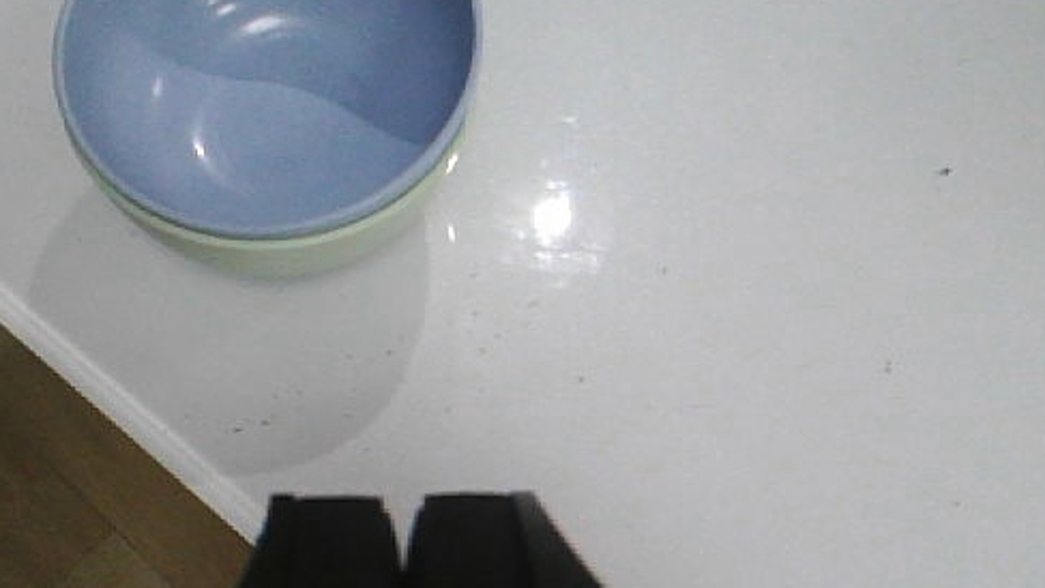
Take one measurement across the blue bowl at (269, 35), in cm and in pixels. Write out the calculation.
True size ≈ 13.2 cm
Edges: (54, 51), (477, 51)
Apparent size = 477 - 54 = 423 px
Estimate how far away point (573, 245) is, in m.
0.382
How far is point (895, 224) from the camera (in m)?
0.388
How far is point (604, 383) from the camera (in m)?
0.356
